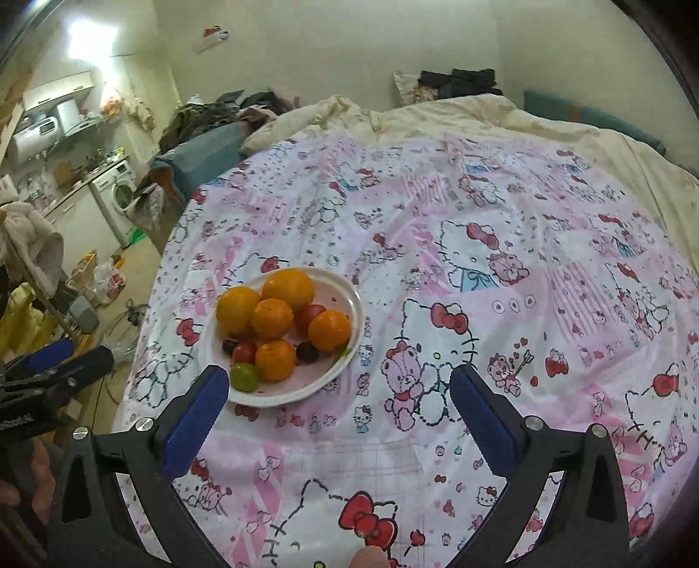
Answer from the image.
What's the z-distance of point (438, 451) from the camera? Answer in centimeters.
It's about 17.9 centimeters away.
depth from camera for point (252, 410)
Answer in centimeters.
Looks like 24.1 centimeters.
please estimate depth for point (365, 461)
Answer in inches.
7.4 inches or so.
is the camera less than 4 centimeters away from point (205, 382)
no
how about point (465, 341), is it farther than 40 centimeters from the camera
no
